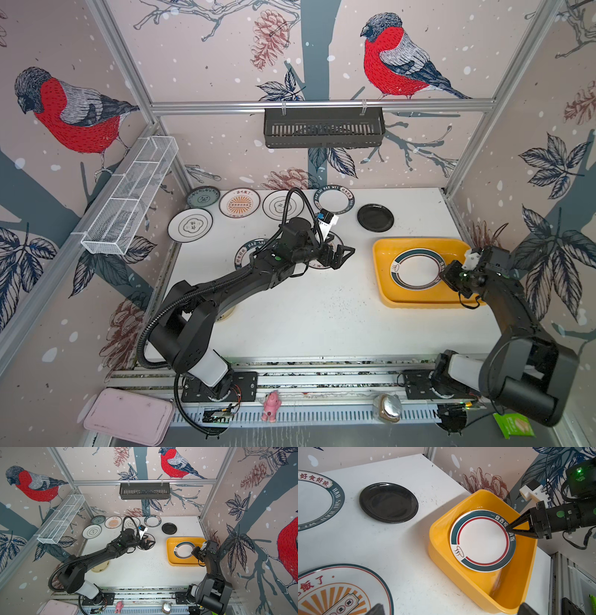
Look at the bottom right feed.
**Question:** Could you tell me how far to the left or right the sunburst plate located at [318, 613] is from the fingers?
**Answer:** left by 205 millimeters

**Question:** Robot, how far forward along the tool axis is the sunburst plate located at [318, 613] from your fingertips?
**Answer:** about 80 millimeters

